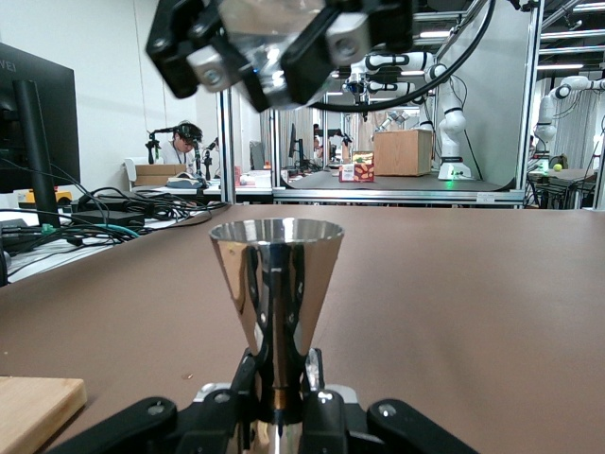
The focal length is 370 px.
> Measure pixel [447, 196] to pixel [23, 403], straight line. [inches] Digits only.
67.9
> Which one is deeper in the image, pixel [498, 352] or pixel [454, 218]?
pixel [454, 218]
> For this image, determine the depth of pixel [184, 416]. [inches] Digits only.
4.5
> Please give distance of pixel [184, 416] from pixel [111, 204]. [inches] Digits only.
39.9
